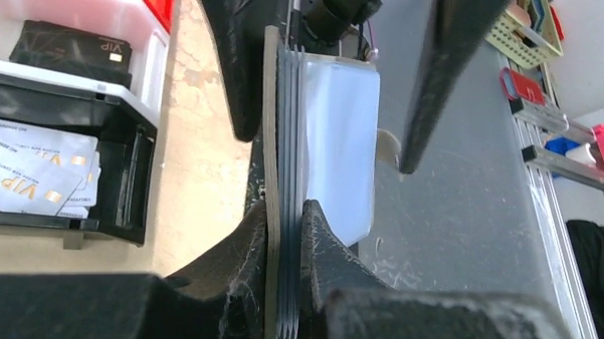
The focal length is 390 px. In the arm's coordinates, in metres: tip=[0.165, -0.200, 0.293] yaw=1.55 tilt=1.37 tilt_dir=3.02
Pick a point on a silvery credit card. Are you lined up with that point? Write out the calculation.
Silvery credit card: pixel (70, 150)
Going straight down, the gripper lands at: (289, 209)
Gap right in the picture: about -0.112 m
Gap up in the picture: about 0.120 m
Picture right, in the arm's axes = (cos(yaw), sin(yaw)) = (cos(1.55), sin(1.55)) = (0.021, 1.000)
Picture up, in the arm's axes = (-sin(yaw), cos(yaw)) = (-1.000, 0.021)
Move = gap right * picture right + gap up * picture up = -0.112 * (0.021, 1.000) + 0.120 * (-1.000, 0.021) = (-0.122, -0.109) m
New position = tip + move = (0.165, -0.200) + (-0.122, -0.109) = (0.043, -0.309) m
Length of the move = sqrt((-0.122)^2 + (-0.109)^2) = 0.164 m
Lined up (within 0.02 m)? 0.164 >= 0.02, so no
